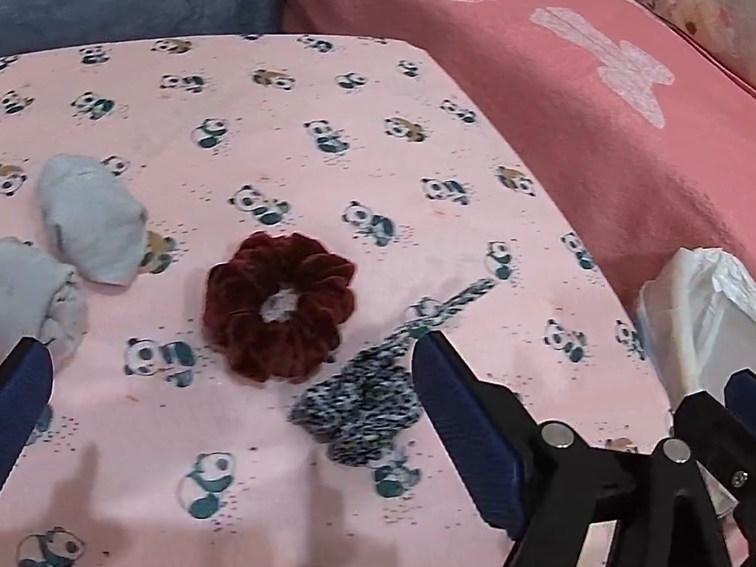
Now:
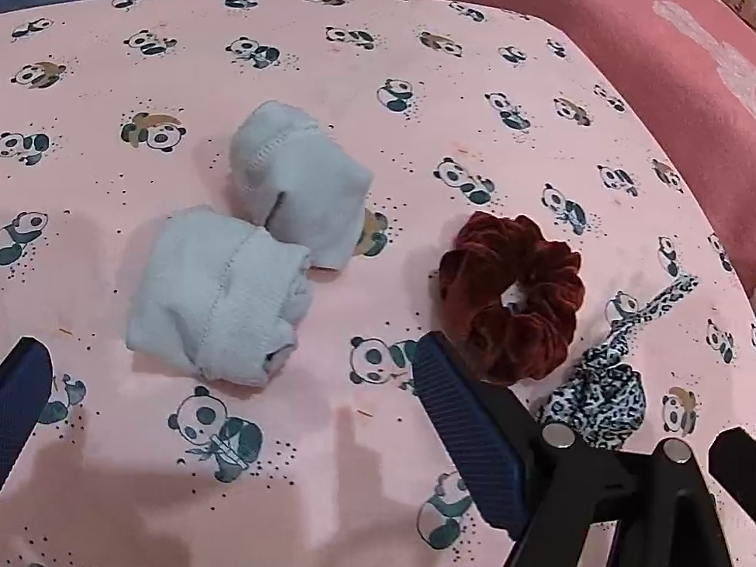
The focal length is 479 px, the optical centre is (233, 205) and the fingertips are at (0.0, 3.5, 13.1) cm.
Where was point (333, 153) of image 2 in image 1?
[105, 192]
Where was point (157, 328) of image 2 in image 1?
out of view
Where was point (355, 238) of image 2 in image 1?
[137, 259]
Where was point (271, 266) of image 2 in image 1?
[40, 280]
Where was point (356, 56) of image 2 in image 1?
[183, 100]
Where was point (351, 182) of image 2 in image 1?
[122, 214]
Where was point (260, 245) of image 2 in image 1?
[36, 266]
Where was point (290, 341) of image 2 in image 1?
[58, 336]
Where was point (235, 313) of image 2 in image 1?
[13, 315]
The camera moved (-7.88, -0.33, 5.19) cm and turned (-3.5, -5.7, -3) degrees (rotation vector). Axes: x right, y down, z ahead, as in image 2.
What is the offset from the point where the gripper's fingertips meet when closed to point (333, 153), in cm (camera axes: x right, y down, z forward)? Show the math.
In image 1: (105, 192)
Lens distortion: small
Without the rotation = (105, 192) rotated by (3.5, 5.7, 3) degrees = (156, 158)
Disparity in x = 156 - 333 = -177 px
Pixels from centre = 156 - 233 = -77 px
Depth = (focal length * move right - pixels from centre * move ahead) / disparity = (479 * (-7.88) - (-77) * 5.19) / (-177) = (-3774.52 - (-399.63)) / (-177) = -3374.89 / (-177) = 19.1 cm
Right of the camera = (x - centre x) * depth / focal length = (333 - 233) * 19.1 / 479 = 4.0 cm
Down from the camera = (y - centre y) * depth / focal length = (153 - 205) * 19.1 / 479 = -2.1 cm
From the fingertips = (right, down, depth) - fingertips = (4.0, -2.1, 19.1) - (0.0, 3.5, 13.1) = (4.0, -5.6, 6.0) cm
Between the fingers? no
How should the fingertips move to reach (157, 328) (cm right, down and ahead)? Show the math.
In image 1: out of view, so can't triangulate
Depth by eye ~ 15.0 cm
Right of the camera = (x - centre x) * depth / focal length = (157 - 233) * 15.0 / 479 = -2.4 cm
Down from the camera = (y - centre y) * depth / focal length = (328 - 205) * 15.0 / 479 = 3.9 cm
From the fingertips = (right, down, depth) - fingertips = (-2.4, 3.9, 15.0) - (0.0, 3.5, 13.1) = (-2.4, 0.4, 1.9) cm
Between the fingers? no
